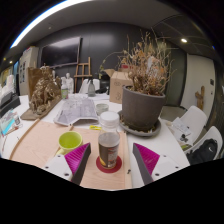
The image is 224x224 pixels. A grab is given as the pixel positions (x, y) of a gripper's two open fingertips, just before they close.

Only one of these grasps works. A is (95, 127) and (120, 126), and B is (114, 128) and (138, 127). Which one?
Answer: A

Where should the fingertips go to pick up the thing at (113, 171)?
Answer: [[93, 128], [123, 131]]

